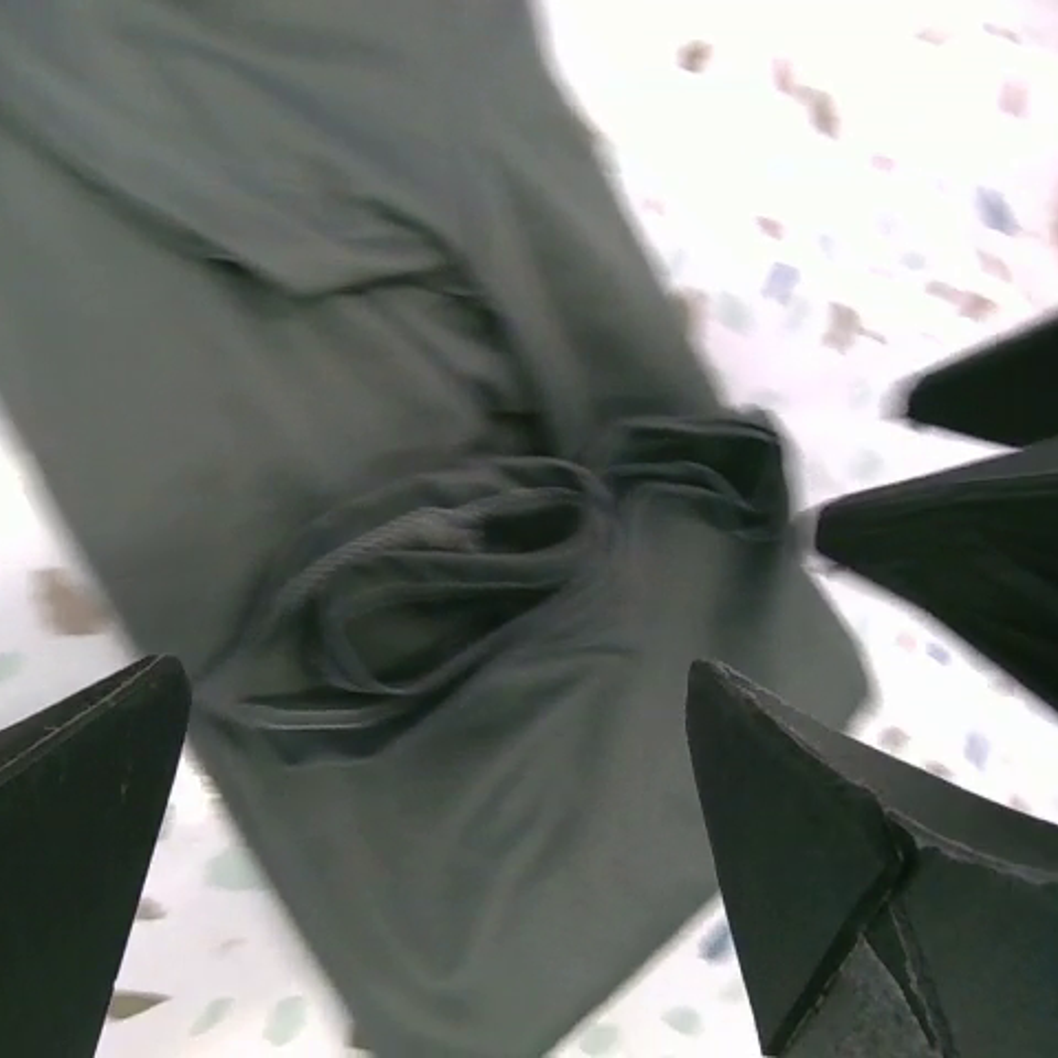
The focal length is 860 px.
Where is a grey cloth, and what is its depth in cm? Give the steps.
Location: (318, 318)
Edges: (99, 574), (646, 266)
Apparent size = √((646 - 99)² + (574 - 266)²) = 628 px
Real size ≈ 19.8 cm
Distance = focal length · real size / apparent size = 860 · 19.8 / 628 = 27.1 cm
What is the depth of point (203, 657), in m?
0.234
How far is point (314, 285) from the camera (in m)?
0.244
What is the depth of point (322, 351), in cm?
24.7
